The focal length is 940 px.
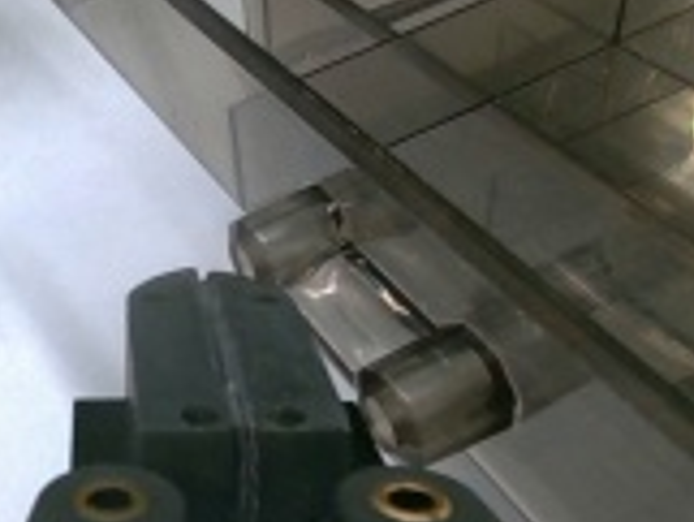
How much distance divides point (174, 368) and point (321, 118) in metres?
0.032

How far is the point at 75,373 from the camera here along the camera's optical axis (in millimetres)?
206

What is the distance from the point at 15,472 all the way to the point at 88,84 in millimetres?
144

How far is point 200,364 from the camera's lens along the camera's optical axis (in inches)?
3.49

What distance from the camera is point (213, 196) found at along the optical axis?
0.247m

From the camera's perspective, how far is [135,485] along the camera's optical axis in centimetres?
7.1

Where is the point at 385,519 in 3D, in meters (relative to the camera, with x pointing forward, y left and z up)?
(0.069, -0.003, -0.019)

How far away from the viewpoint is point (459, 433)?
9.4 cm

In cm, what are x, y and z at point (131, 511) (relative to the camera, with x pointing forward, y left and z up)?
(6.8, 1.6, -1.9)

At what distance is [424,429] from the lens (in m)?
0.093

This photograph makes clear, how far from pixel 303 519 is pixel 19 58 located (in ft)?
0.864

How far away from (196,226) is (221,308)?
139mm

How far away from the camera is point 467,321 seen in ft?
0.311

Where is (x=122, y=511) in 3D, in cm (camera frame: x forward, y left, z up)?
(7.0, 1.7, -1.9)

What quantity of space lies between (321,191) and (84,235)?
0.141 metres

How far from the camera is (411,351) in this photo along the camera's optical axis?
95 millimetres

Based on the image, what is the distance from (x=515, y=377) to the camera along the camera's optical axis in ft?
0.302
